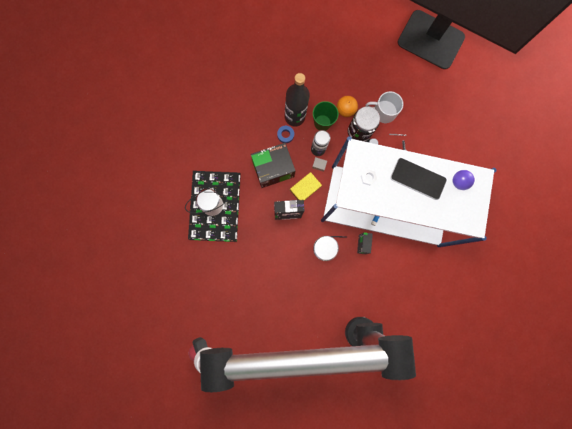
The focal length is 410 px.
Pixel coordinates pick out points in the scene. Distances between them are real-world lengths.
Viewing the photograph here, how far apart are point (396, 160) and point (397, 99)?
412 mm

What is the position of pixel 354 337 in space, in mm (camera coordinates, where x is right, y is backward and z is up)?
(226, -1362, -407)

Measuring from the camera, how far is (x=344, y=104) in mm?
1443

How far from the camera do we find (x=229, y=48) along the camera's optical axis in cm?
153.1

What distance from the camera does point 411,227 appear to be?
1439 mm

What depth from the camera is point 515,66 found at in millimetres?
1553

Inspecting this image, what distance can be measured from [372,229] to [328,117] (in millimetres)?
435

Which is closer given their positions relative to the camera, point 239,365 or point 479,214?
point 239,365

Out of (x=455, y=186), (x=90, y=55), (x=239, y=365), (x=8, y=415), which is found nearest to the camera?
(x=239, y=365)

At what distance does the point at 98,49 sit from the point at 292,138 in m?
0.788

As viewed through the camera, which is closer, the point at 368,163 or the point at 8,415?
the point at 368,163

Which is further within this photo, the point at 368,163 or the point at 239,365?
the point at 368,163

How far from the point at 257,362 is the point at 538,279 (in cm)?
106.3

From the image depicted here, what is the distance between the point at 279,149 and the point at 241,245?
354mm

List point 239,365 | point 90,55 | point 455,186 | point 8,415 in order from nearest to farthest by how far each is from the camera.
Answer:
point 239,365 < point 455,186 < point 8,415 < point 90,55

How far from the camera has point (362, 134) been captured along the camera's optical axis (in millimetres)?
1399

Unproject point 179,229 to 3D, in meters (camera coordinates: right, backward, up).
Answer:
(-0.371, -1.432, -0.053)

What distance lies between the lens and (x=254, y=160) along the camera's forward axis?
137.8 cm

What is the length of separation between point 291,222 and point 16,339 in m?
0.995

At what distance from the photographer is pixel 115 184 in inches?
57.03

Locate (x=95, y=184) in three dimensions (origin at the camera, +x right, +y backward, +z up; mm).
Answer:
(-668, -1446, 104)

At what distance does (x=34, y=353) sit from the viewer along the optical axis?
1.362 meters

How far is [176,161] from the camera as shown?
1.466 metres
